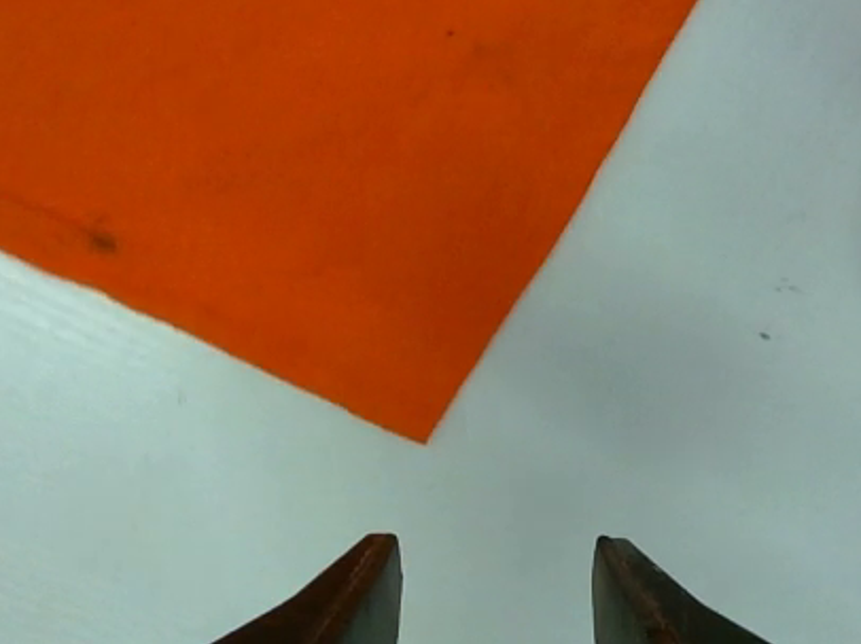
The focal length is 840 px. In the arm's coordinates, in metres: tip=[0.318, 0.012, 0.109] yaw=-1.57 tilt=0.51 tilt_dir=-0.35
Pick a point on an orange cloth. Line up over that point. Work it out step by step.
Orange cloth: at (314, 145)
Spot straight below the gripper: (427, 365)
Offset right in the image ≈ -0.028 m
Offset up in the image ≈ 0.064 m
Image right, in the arm's axes = (cos(yaw), sin(yaw)) = (cos(-1.57), sin(-1.57)) = (0.001, -1.000)
Image up, in the arm's axes = (-sin(yaw), cos(yaw)) = (1.000, 0.001)
Move = offset right × image right + offset up × image up = -0.028 × (0.001, -1.000) + 0.064 × (1.000, 0.001) = (0.064, 0.028) m
New position = tip + move = (0.318, 0.012) + (0.064, 0.028) = (0.382, 0.040) m
Length of the move = √(0.064² + 0.028²) = 0.070 m
Lined up before the move (within 0.02 m)? 0.070 ≥ 0.02, so no
